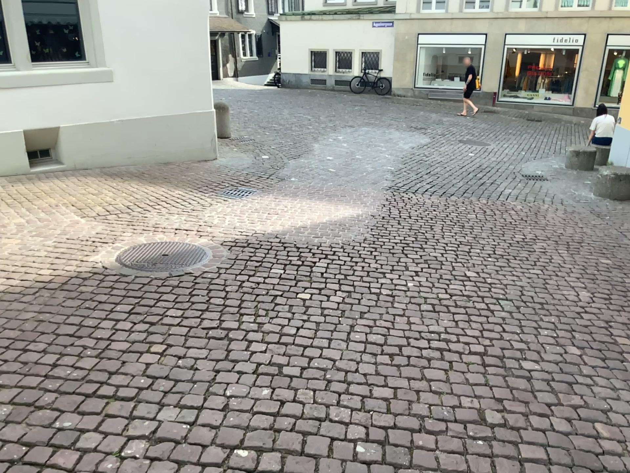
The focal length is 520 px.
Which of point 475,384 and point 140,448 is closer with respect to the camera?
point 140,448

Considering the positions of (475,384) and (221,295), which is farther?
(221,295)

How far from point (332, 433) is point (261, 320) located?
1.15m

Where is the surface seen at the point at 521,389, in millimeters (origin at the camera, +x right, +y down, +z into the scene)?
(1060, 762, 2613)

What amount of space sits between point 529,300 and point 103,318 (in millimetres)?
2910

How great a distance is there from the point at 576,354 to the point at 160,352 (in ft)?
7.72

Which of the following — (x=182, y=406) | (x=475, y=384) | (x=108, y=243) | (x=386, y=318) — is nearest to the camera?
(x=182, y=406)

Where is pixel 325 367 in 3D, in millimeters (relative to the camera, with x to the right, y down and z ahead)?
(80, 683, 2742)

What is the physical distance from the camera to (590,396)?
8.53 feet

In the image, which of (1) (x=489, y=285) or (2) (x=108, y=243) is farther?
(2) (x=108, y=243)

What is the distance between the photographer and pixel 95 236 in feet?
15.5

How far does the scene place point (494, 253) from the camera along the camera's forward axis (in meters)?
4.84

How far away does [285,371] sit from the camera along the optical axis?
2.68 metres

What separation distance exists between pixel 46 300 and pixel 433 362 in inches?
95.9

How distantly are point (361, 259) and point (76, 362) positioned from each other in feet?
8.22

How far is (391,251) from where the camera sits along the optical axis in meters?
4.75

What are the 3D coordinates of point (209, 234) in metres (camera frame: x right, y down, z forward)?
(-0.96, -0.03, 4.97)

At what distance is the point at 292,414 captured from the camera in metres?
2.34

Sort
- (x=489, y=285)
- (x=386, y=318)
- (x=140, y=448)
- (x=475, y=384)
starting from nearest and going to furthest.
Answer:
1. (x=140, y=448)
2. (x=475, y=384)
3. (x=386, y=318)
4. (x=489, y=285)

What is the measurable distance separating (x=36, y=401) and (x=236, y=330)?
3.64 feet

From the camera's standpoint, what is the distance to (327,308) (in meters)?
3.48

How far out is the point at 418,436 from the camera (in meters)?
2.22

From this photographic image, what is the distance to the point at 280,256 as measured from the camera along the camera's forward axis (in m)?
4.46
